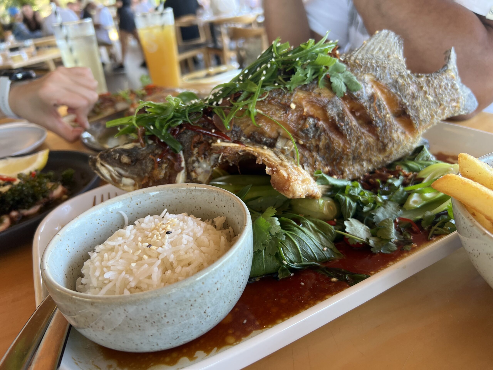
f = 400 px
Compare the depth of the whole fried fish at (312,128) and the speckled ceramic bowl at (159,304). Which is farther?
Given the whole fried fish at (312,128) and the speckled ceramic bowl at (159,304), the farther one from the lens is the whole fried fish.

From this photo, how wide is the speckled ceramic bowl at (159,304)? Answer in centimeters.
To fit around the speckled ceramic bowl at (159,304), the fingers should spread 11.1cm.

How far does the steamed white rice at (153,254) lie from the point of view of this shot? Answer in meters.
The estimated depth of the steamed white rice at (153,254) from the camera is 0.234m.

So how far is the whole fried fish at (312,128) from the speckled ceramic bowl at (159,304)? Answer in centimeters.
The segment joining the whole fried fish at (312,128) and the speckled ceramic bowl at (159,304) has a length of 19.3cm.

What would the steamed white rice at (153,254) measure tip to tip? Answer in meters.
The span of the steamed white rice at (153,254) along its longest direction is 0.094m.

